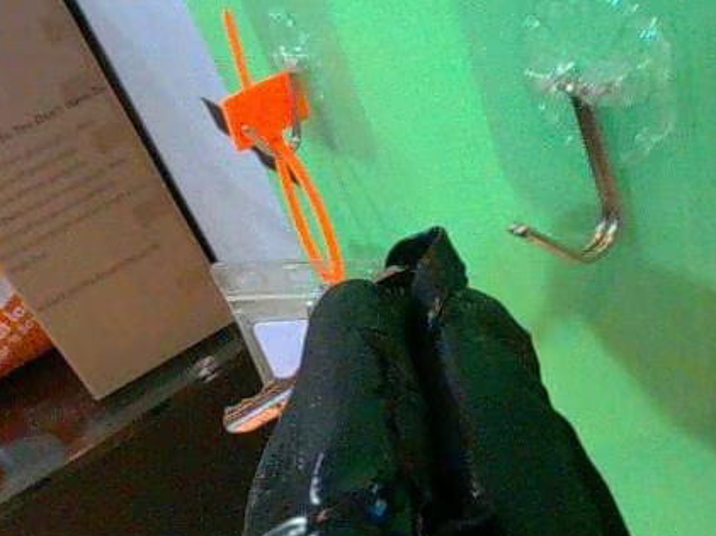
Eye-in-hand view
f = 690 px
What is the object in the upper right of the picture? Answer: It is an empty metal hook on a clear mount.
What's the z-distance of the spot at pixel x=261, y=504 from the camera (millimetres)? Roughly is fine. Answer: ~63 mm
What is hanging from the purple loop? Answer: The loop is orange, not purple, and a clear plastic holder appears to hang at its lower end.
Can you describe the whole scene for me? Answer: A black gripper reaches toward a bright green surface with metal hooks on clear mounts. An orange tag with an orange loop hangs from one hook, while the other hook is empty. On the left there is a tan panel with printed text, above a dark surface.
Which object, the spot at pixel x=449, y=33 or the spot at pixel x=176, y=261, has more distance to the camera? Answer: the spot at pixel x=176, y=261
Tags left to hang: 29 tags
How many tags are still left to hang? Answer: 29 tags
